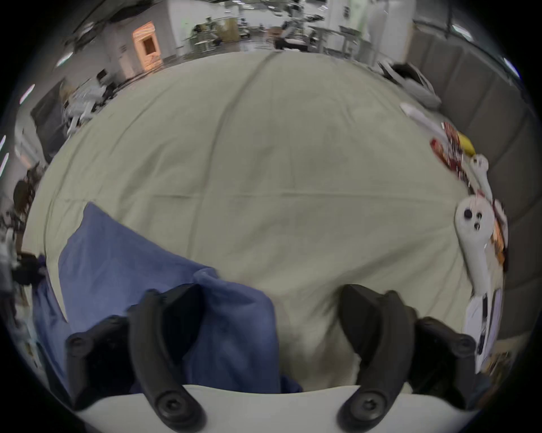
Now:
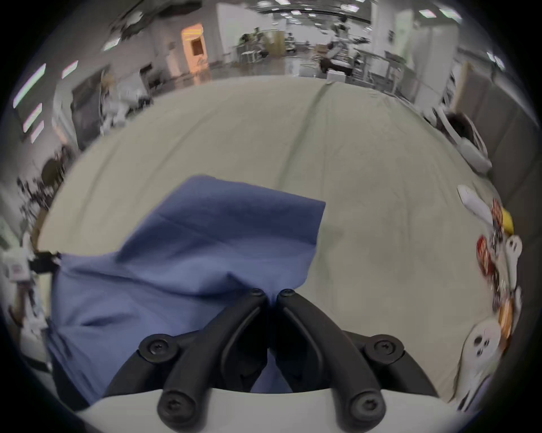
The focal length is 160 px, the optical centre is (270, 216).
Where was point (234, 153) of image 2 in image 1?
[194, 90]
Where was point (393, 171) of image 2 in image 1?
[329, 91]
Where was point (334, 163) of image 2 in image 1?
[277, 85]
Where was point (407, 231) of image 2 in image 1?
[345, 118]
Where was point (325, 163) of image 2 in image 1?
[269, 86]
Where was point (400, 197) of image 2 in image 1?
[336, 102]
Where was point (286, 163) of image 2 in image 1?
[237, 88]
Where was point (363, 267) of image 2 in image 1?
[307, 131]
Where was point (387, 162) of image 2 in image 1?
[324, 87]
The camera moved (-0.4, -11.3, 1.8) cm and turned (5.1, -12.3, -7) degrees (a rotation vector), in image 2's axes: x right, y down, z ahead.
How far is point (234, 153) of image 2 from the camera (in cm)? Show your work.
Match in image 1: (194, 90)
Lens distortion: too large to triangulate
Depth by eye ≈ 21.2 cm
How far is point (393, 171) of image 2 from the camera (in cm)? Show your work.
Match in image 1: (329, 91)
Lens distortion: too large to triangulate
Depth by eye ≈ 17.2 cm
